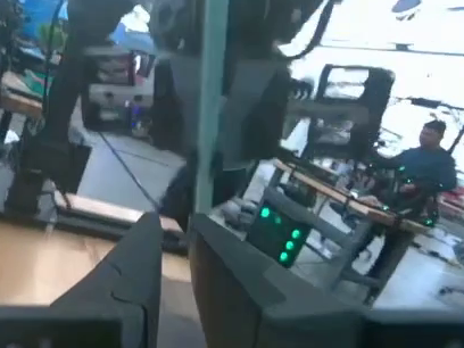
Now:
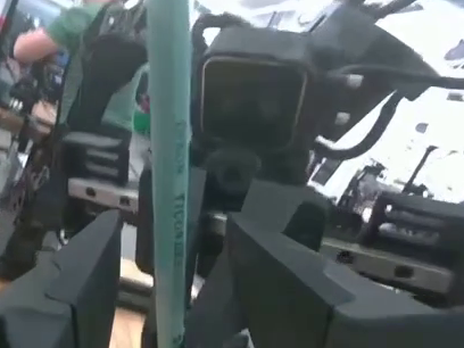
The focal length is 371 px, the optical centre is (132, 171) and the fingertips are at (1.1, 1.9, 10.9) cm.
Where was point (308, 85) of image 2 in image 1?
out of view
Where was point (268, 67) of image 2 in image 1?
out of view
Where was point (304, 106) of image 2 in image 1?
[270, 6]
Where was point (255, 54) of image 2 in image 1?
out of view
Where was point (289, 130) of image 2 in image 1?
[260, 25]
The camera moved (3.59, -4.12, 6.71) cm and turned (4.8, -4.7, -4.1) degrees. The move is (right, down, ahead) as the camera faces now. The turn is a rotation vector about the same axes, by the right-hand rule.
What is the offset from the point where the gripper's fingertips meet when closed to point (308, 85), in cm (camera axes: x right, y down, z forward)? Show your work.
In image 1: out of view, so can't triangulate
Depth by eye ≈ 15.9 cm
Right of the camera = (x - centre x) * depth / focal length = (308 - 132) * 15.9 / 371 = 7.5 cm
Down from the camera = (y - centre y) * depth / focal length = (85 - 171) * 15.9 / 371 = -3.7 cm
From the fingertips = (right, down, depth) - fingertips = (7.5, -3.7, 15.9) - (1.1, 1.9, 10.9) = (6.4, -5.6, 5.0) cm
Would closing now pinch that exact spot? no
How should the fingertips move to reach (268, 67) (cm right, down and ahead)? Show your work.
In image 1: out of view, so can't triangulate
Depth by eye ≈ 16.2 cm
Right of the camera = (x - centre x) * depth / focal length = (268 - 132) * 16.2 / 371 = 5.9 cm
Down from the camera = (y - centre y) * depth / focal length = (67 - 171) * 16.2 / 371 = -4.5 cm
From the fingertips = (right, down, depth) - fingertips = (5.9, -4.5, 16.2) - (1.1, 1.9, 10.9) = (4.8, -6.4, 5.3) cm
Would closing now pinch that exact spot? no
